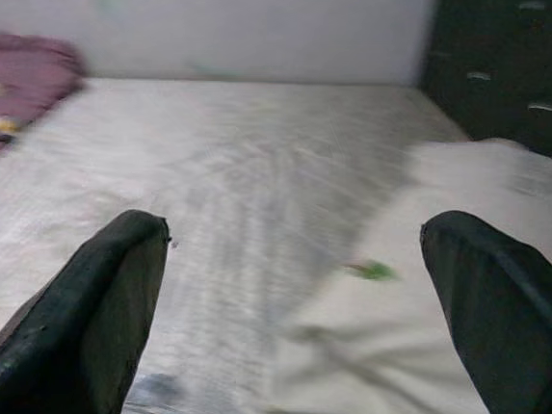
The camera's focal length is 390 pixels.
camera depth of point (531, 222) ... 506mm
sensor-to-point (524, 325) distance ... 67mm
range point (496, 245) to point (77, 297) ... 77mm
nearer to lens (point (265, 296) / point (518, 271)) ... Point (518, 271)
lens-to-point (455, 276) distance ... 91mm
